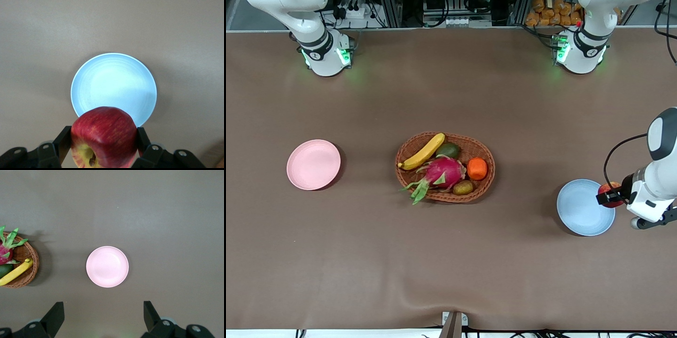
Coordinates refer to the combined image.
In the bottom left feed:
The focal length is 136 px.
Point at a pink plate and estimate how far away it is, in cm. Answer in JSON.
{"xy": [107, 267], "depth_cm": 64.3}
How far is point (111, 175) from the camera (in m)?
0.593
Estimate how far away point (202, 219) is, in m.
0.611
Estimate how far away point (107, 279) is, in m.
0.651
